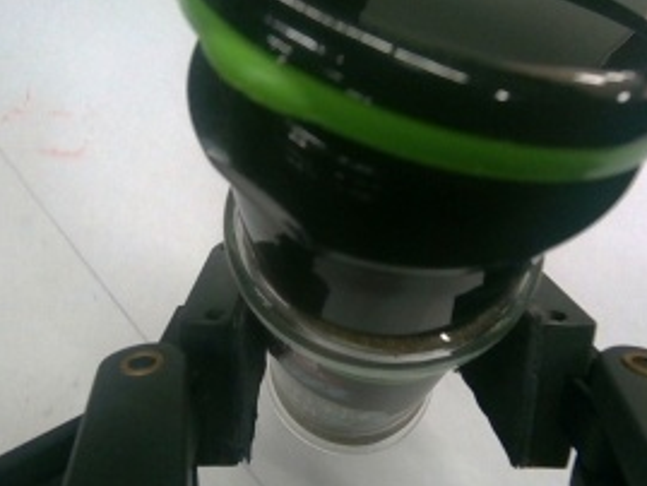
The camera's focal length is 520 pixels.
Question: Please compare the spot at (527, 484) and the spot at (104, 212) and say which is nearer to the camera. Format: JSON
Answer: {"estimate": "spot at (527, 484)"}

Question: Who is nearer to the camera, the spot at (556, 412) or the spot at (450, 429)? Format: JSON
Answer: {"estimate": "spot at (556, 412)"}

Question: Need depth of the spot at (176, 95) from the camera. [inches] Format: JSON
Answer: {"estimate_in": 9.2}

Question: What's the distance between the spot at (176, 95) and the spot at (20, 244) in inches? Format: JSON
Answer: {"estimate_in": 3.6}

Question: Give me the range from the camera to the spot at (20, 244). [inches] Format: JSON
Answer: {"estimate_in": 7.6}

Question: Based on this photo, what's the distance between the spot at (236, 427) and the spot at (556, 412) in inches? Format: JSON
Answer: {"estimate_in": 1.8}

